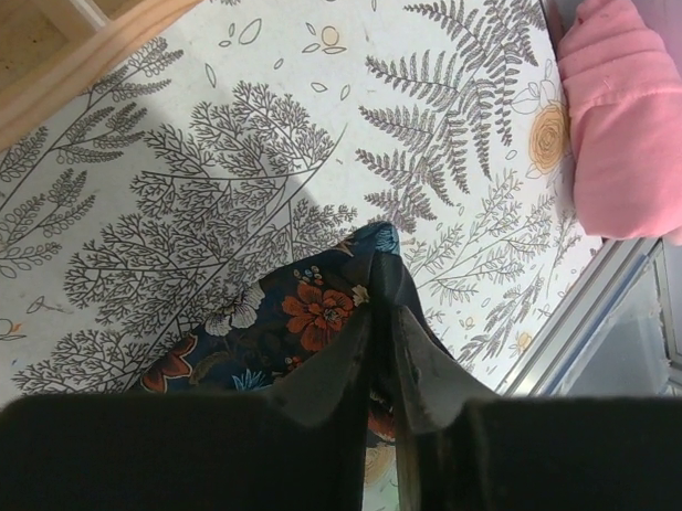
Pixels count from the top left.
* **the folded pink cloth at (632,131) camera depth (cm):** 25.4
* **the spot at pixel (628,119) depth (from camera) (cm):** 25.3
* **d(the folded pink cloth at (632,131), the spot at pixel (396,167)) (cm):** 14.5
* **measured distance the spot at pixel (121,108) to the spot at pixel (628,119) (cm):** 25.1
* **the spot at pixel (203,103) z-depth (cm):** 16.7
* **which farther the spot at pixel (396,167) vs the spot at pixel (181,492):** spot at pixel (396,167)
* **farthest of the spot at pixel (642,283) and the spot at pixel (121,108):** spot at pixel (642,283)
